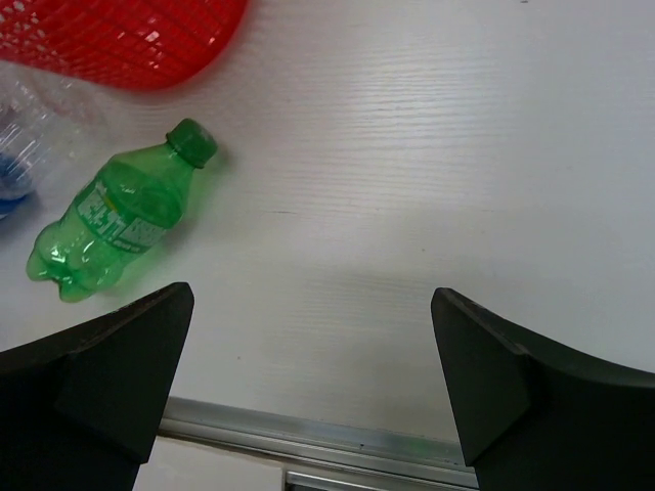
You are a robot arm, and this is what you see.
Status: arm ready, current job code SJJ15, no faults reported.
Question: I need to know if the blue-label bottle at <14, 143> is closer than 0.2m to the camera.
Answer: No.

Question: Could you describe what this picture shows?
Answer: Two dark gripper fingers reach over a pale surface with a green plastic bottle, part of a clear bottle and a red mesh basket near the left side.

Question: Find the depth of the green bottle at <118, 210>.
Answer: About 0.260m.

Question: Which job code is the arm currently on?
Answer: The current job code is SJJ15.

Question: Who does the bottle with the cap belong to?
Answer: Can't tell from the photo.

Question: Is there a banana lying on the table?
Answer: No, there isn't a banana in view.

